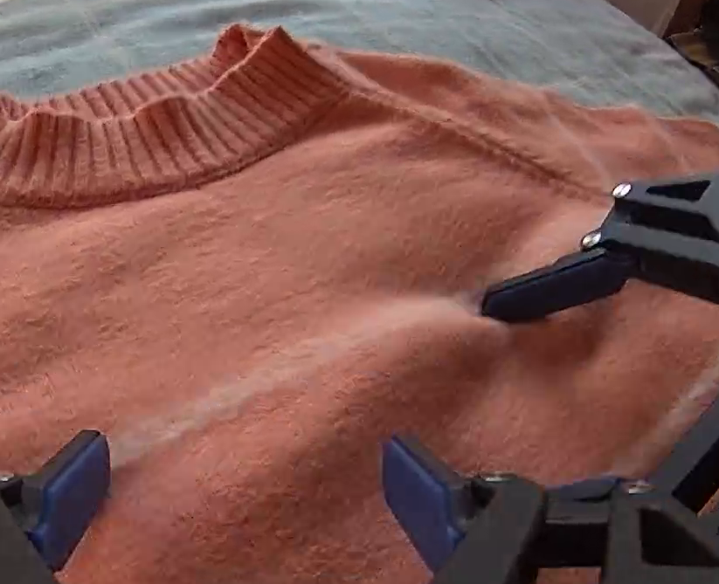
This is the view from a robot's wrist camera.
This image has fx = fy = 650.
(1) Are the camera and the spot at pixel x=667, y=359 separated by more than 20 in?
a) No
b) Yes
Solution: a) No
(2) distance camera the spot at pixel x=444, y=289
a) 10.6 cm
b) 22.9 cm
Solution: b) 22.9 cm
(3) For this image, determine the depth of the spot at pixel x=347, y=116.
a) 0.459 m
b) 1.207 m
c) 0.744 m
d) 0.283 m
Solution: d) 0.283 m
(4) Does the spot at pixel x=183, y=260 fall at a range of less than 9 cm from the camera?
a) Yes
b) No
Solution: b) No
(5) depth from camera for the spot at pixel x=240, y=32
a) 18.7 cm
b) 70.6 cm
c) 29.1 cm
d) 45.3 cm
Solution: c) 29.1 cm
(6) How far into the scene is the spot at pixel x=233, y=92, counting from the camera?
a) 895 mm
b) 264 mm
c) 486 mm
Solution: b) 264 mm
